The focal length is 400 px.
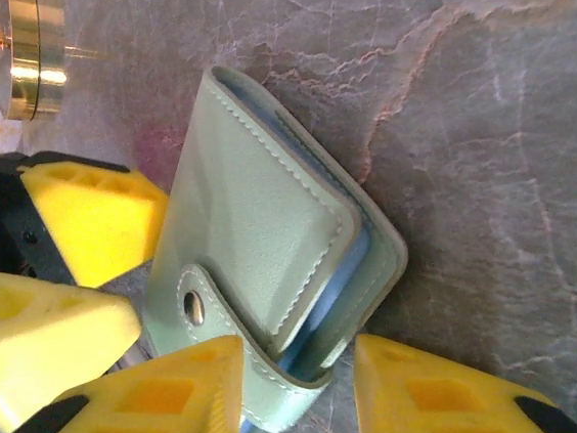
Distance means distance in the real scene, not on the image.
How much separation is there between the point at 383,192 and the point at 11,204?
143 mm

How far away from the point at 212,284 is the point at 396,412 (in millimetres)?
60

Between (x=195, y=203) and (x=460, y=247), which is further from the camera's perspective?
(x=195, y=203)

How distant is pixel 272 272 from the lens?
0.09 metres

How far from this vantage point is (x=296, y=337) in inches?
3.68

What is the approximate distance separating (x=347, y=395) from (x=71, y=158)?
14.4cm

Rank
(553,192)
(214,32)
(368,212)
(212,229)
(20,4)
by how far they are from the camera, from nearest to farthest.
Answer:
(553,192), (368,212), (212,229), (214,32), (20,4)

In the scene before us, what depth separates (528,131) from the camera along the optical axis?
0.07m

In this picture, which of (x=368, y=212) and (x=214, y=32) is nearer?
(x=368, y=212)

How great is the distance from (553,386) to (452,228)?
0.03 meters

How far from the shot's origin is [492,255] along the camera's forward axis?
0.07 meters

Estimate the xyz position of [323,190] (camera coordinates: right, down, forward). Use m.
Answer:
(0.007, -0.005, 0.082)

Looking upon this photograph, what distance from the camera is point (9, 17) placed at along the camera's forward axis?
1.124 ft

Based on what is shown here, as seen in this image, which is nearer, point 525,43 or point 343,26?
point 525,43

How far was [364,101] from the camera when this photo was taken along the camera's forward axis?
0.09 meters

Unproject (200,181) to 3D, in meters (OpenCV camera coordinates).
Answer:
(-0.025, -0.010, 0.113)

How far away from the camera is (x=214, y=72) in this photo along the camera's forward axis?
0.11 meters

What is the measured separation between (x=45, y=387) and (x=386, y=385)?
0.08m

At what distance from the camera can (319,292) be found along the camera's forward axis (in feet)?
0.28

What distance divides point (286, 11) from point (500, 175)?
74 mm

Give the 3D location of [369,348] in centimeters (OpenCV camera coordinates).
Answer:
(1.7, 2.7, 8.2)

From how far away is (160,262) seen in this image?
0.458ft

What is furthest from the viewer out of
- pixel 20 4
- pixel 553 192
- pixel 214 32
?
pixel 20 4
